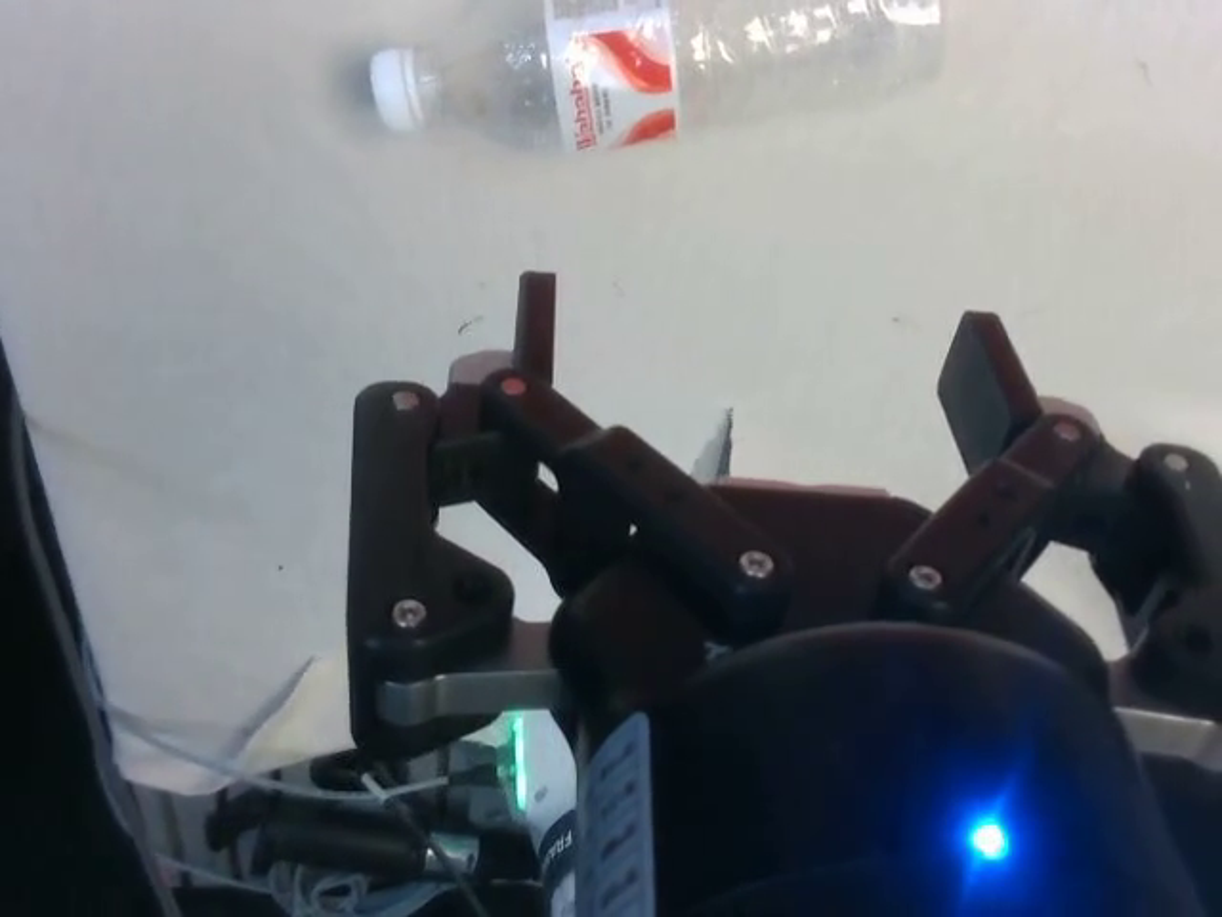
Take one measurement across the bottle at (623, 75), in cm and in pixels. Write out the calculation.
Real size ≈ 22.3 cm
Opposite edges: (371, 75), (930, 75)
Size in pixels = 930 - 371 = 559 px
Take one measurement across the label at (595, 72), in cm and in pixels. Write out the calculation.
Real size ≈ 4.7 cm
Opposite edges: (553, 77), (675, 64)
Size in pixels = √((675 - 553)² + (77 - 64)²) = 123 px
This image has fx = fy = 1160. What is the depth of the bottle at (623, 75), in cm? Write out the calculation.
Distance = focal length × real size / size in pixels = 1160 × 22.3 / 559 = 46.3 cm
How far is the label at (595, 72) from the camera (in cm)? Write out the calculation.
Distance = focal length × real size / size in pixels = 1160 × 4.7 / 123 = 44.3 cm
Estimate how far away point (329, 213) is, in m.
0.548
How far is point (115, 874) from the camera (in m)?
0.940
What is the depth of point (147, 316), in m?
0.578
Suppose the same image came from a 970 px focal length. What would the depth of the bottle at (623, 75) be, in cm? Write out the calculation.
Distance = focal length × real size / size in pixels = 970 × 22.3 / 559 = 38.7 cm
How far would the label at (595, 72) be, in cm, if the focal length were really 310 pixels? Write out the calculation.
Distance = focal length × real size / size in pixels = 310 × 4.7 / 123 = 11.8 cm
